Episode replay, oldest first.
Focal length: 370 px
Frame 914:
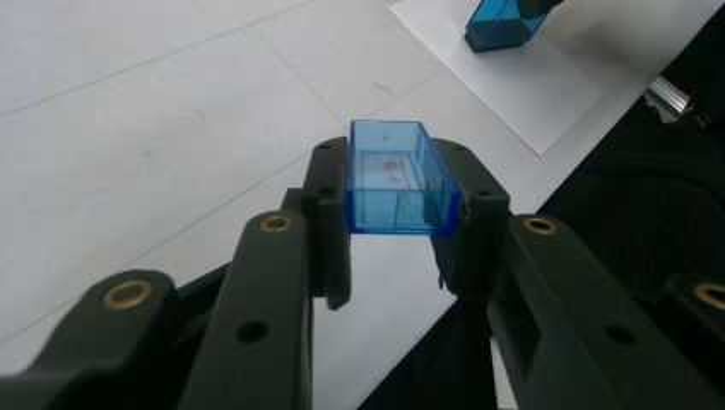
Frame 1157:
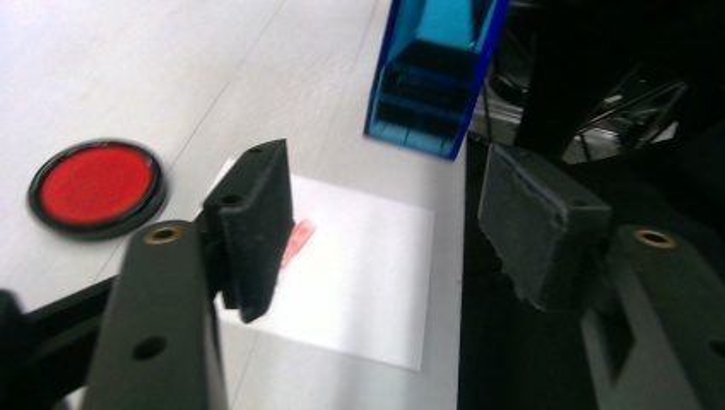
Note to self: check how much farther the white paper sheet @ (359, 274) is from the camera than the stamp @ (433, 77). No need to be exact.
about 11 cm
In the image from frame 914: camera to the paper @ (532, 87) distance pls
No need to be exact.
about 27 cm
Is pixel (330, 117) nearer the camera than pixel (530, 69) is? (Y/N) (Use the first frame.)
Y
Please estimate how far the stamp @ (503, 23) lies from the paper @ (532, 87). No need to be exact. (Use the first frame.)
about 5 cm
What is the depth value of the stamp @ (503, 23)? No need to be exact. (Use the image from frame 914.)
about 25 cm
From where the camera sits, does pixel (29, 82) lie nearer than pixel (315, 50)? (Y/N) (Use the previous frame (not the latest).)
Y
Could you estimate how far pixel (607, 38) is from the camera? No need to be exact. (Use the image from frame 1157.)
about 31 cm
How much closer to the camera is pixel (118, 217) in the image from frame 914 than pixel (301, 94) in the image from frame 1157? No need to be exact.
14 cm
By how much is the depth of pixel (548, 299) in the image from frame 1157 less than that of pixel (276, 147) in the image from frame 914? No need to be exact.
11 cm
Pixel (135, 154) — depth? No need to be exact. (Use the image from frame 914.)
about 18 cm
